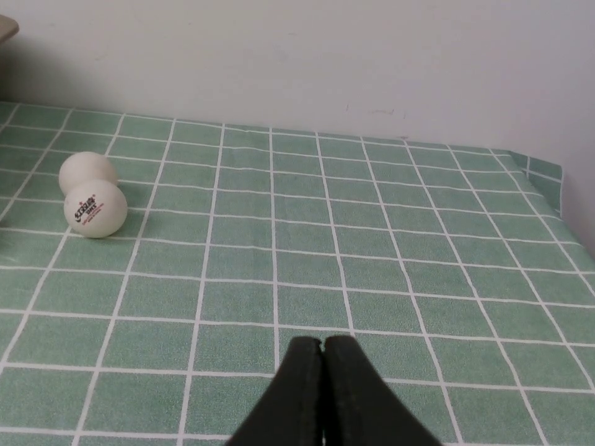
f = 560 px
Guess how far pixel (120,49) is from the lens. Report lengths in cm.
Around 52.5 centimetres
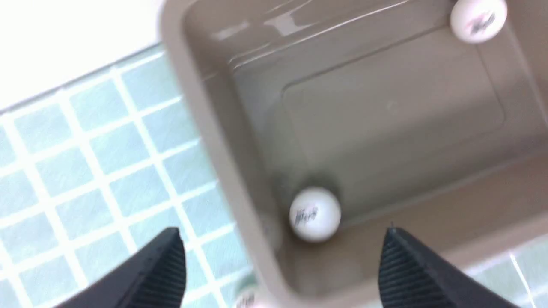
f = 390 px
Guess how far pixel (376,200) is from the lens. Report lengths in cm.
Around 32.1 centimetres
